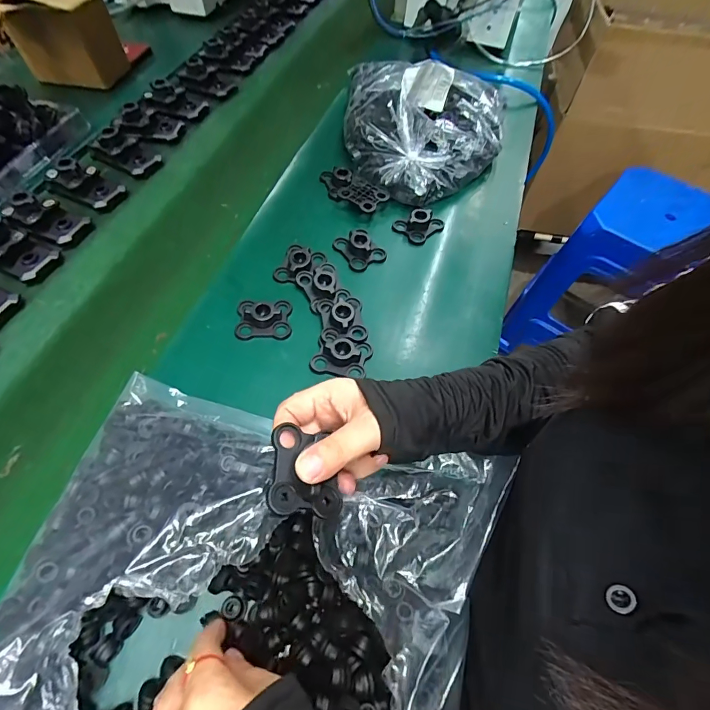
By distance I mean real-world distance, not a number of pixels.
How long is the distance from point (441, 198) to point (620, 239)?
0.602 m

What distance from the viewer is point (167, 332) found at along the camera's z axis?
0.458 metres

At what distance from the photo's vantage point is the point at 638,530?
0.616 ft

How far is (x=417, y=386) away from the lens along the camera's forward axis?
301mm

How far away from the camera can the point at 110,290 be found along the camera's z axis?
1.599 ft

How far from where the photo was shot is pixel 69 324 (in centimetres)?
45.8

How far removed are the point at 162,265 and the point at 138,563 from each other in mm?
347

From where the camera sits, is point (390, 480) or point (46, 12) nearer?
point (390, 480)

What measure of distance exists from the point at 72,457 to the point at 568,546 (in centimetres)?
41.1

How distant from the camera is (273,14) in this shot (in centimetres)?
84.5

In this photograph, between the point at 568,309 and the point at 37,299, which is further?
the point at 568,309

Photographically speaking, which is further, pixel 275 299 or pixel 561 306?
pixel 561 306

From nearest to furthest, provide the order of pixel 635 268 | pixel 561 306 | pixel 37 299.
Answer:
pixel 37 299 → pixel 635 268 → pixel 561 306

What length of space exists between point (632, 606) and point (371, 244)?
1.432ft

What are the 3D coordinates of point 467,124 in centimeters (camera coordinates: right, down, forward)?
(16.6, -34.1, 61.0)

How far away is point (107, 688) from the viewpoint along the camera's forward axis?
0.966ft

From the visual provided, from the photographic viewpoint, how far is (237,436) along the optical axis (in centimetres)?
36.4

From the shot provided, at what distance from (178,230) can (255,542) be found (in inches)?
16.10

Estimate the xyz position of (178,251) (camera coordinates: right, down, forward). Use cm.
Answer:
(-22.2, -13.1, 51.9)

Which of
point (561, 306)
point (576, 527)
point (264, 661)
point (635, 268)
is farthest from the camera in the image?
point (561, 306)

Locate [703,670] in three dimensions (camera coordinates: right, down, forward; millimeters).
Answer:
(125, 113, 147)

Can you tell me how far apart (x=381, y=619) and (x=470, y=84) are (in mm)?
717

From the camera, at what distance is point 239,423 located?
0.379 m
